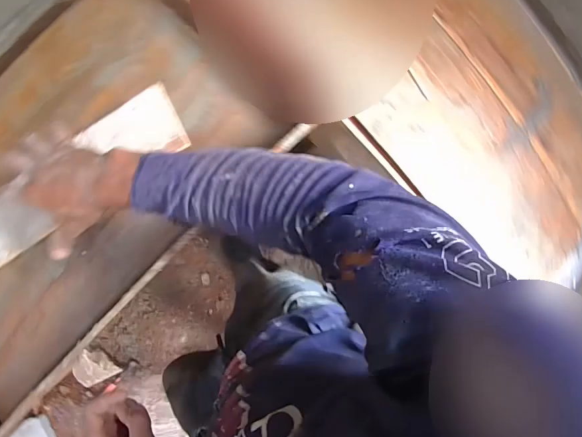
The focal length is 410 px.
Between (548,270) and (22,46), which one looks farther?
(548,270)

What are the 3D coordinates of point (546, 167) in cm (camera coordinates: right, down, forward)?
(46.2, -8.3, 62.7)

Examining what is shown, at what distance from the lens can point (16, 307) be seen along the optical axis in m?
0.576

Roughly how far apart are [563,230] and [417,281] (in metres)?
0.593

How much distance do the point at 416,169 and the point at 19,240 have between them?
612 millimetres

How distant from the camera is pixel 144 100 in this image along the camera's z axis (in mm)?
532

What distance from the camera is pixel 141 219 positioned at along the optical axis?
60.6 cm

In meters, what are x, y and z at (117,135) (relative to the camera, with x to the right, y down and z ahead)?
(-0.239, -0.113, 0.519)

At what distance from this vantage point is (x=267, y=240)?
34.2cm

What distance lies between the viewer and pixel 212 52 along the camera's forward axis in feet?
2.002

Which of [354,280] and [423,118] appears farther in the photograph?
[423,118]

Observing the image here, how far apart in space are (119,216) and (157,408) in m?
1.036

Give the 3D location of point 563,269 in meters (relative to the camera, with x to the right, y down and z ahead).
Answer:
(0.517, 0.104, 0.641)

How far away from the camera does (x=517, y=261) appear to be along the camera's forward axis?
624 mm

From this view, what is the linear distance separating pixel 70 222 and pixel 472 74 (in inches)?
24.51

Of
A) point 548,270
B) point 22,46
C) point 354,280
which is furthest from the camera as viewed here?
point 548,270

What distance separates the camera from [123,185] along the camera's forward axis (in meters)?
0.369

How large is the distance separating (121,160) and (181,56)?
1.023 feet

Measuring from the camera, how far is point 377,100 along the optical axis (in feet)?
1.854

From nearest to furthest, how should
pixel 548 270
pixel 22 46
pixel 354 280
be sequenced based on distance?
1. pixel 354 280
2. pixel 22 46
3. pixel 548 270

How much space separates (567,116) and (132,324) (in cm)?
141.9

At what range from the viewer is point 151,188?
357mm
